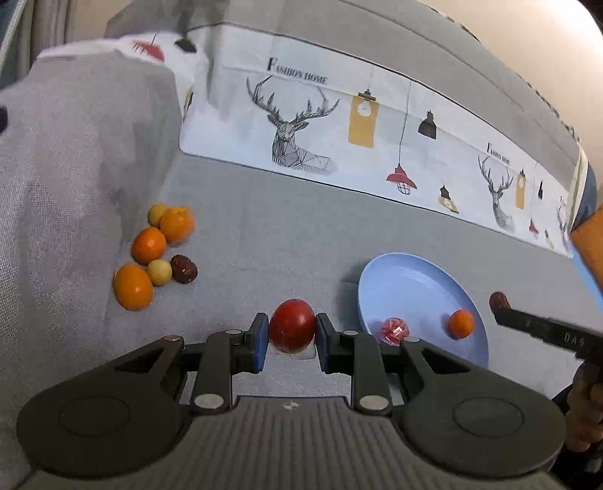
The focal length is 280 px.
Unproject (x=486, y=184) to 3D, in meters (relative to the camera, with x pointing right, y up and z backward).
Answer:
(0.533, 0.186, -0.624)

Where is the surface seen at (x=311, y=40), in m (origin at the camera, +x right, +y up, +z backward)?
(0.035, 0.420, -0.441)

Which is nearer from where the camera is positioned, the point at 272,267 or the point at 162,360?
the point at 162,360

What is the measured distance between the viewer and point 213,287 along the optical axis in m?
0.26

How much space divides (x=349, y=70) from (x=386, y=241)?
369 millimetres

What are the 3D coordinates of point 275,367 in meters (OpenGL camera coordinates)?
(-0.016, -0.099, -0.225)

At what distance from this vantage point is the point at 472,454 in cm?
3.6

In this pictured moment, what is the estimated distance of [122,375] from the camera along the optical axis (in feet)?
0.20

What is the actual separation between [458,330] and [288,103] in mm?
484

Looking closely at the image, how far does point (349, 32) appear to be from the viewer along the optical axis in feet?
1.45

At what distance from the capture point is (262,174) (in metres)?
0.42

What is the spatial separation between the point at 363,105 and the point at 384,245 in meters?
0.32

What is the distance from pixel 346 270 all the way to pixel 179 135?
30.6cm

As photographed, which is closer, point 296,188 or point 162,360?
point 162,360

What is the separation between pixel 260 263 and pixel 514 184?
0.83 meters

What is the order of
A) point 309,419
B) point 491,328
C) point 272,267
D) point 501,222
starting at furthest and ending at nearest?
point 501,222
point 491,328
point 272,267
point 309,419

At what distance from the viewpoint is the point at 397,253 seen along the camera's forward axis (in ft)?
1.14

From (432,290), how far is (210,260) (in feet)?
0.95

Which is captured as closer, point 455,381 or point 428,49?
point 455,381

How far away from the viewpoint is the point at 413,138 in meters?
0.55

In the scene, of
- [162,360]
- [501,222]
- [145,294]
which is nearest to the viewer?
[162,360]

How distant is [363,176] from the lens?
1.700ft

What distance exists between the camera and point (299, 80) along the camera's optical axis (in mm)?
477
